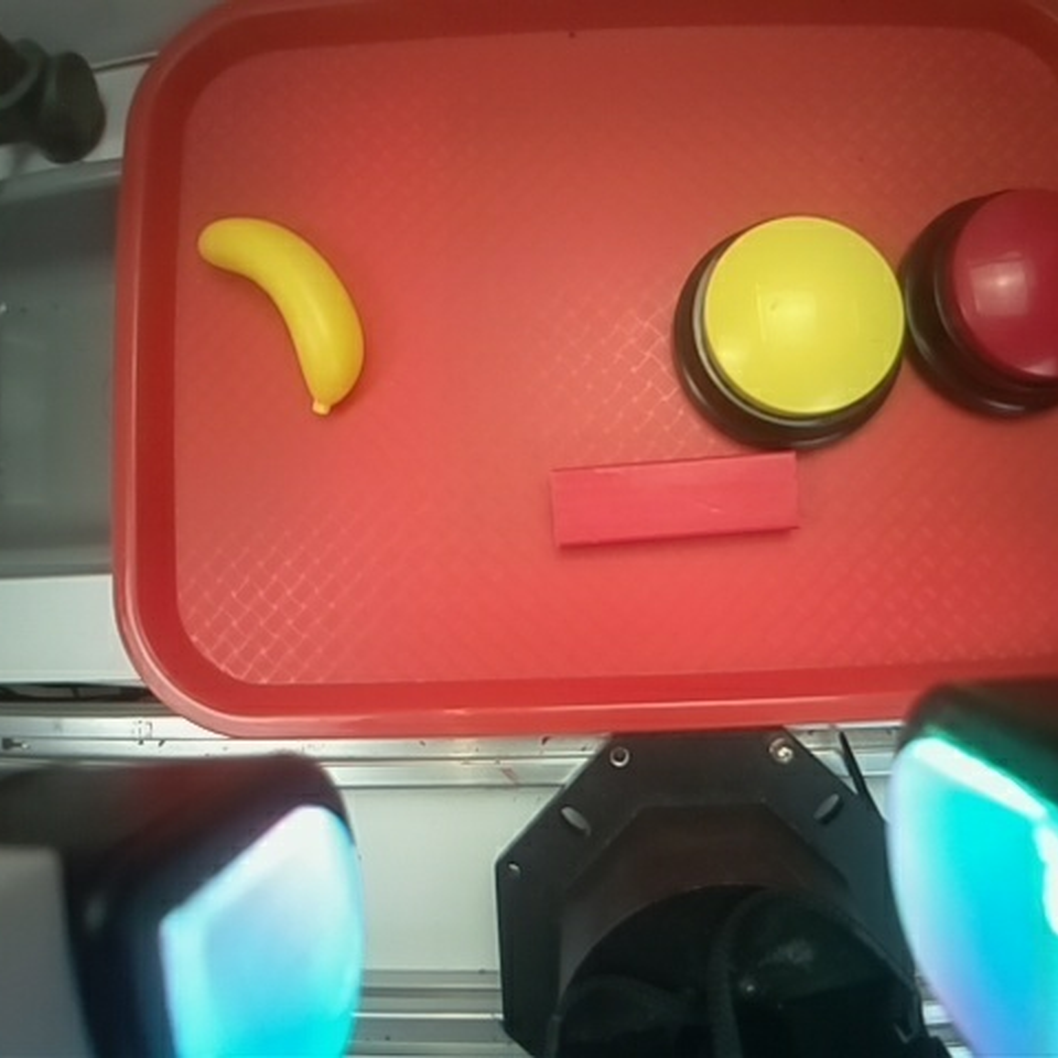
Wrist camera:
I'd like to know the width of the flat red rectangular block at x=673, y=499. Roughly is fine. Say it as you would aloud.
three centimetres
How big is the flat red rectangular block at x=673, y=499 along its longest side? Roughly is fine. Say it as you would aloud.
ten centimetres
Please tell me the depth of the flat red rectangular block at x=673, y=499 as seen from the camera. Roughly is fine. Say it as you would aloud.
twenty-nine centimetres
